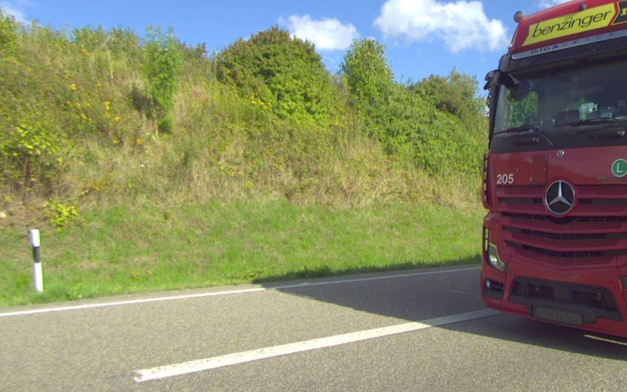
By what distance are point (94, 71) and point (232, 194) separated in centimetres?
725

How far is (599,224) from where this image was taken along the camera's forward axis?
536cm

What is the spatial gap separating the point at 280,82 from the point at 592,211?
1866 cm

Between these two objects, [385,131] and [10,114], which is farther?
[385,131]

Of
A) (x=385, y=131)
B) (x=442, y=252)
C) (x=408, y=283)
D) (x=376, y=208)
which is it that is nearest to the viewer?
(x=408, y=283)

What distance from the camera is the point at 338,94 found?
2502 cm

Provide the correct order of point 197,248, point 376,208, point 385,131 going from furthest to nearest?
point 385,131, point 376,208, point 197,248

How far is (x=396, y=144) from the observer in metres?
23.6

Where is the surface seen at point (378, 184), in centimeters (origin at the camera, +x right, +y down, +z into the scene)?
(239, -41, 2031)

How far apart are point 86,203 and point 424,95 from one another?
57.6 feet

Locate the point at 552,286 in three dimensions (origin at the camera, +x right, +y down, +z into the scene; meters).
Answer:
(2.63, 0.96, 5.99)

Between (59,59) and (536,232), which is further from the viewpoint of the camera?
(59,59)

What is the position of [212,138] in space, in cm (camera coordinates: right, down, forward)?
(-332, -186, 1962)

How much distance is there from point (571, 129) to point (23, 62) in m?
17.5

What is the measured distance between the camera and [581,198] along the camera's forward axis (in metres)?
5.53

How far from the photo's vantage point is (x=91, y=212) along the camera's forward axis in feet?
47.0

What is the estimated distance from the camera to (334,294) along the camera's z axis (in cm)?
906

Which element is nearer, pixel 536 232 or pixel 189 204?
pixel 536 232

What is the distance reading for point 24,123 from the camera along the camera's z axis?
13.6 meters

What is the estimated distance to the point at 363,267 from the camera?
12722 mm

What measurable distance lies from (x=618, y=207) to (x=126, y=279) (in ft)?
32.2

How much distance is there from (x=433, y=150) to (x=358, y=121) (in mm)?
3405

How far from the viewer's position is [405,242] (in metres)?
17.6
